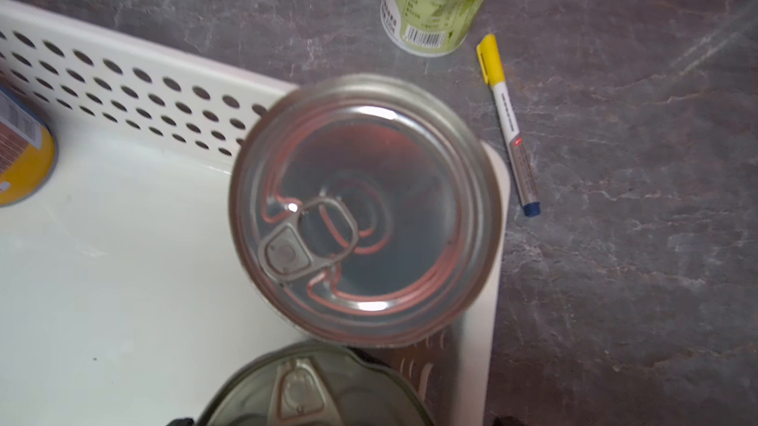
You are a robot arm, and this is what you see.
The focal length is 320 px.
How wide do my fingers need to spread to hold the metal-topped can at (365, 205)? I need it in m. A rough figure will do. 0.09 m.
Okay, the metal-topped can at (365, 205) versus the pen: which one's closer to the camera? The metal-topped can.
